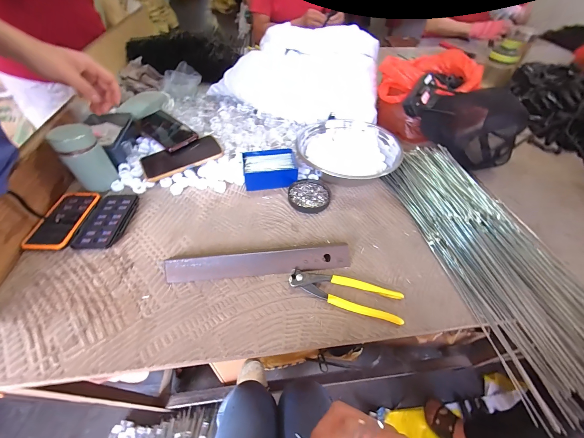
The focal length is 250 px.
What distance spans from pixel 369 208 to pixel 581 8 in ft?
6.68

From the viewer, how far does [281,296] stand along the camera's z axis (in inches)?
14.57

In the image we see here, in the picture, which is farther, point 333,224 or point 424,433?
point 424,433

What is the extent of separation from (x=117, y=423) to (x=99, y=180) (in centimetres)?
86.8

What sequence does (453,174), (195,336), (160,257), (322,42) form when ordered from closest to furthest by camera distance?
(195,336) → (160,257) → (453,174) → (322,42)

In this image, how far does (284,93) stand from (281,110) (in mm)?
50

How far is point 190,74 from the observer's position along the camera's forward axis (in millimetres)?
783

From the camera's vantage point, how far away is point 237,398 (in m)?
0.48

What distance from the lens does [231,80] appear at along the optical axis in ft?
2.31

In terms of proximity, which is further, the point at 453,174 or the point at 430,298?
the point at 453,174

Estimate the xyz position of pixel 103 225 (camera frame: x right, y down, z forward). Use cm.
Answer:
(-33.7, 1.1, 44.6)

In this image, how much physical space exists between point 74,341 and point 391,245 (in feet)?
1.59

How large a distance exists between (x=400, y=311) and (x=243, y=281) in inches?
9.28

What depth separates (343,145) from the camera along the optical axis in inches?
24.26

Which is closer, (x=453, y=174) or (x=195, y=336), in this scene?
(x=195, y=336)

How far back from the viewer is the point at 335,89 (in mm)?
672

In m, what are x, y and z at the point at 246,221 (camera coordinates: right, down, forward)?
(-0.087, 0.004, 0.471)

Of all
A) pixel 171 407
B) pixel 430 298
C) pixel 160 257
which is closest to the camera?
pixel 430 298

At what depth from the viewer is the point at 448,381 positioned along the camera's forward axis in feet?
3.14

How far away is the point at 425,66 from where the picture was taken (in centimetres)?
76.0

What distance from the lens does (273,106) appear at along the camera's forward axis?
2.291 ft

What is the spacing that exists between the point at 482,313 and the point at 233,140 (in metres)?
0.59

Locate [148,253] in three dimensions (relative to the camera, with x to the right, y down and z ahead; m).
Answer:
(-0.239, 0.058, 0.415)
